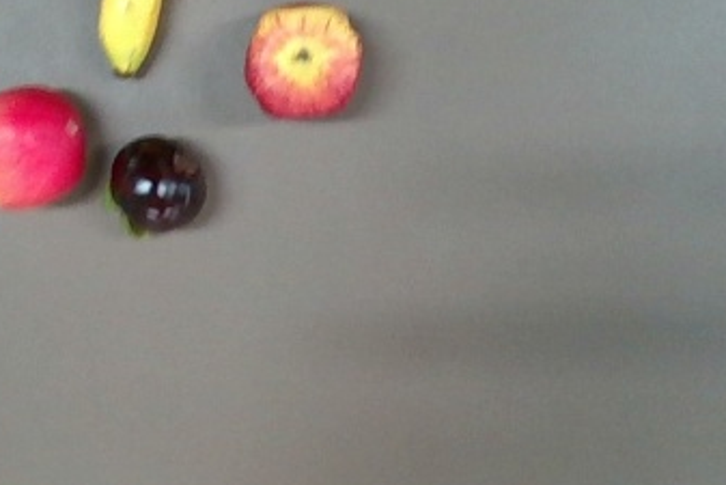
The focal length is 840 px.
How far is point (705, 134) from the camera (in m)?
0.517
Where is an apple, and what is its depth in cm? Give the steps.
Pixel: (20, 158)
Opposite edges: (9, 88), (26, 208)
Size in pixels = √((26 - 9)² + (208 - 88)²) = 121 px
Actual size ≈ 7.1 cm
Distance from the camera = focal length · actual size / size in pixels = 840 · 7.1 / 121 = 49.3 cm
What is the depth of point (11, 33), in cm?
53.7
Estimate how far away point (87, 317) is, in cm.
58.2
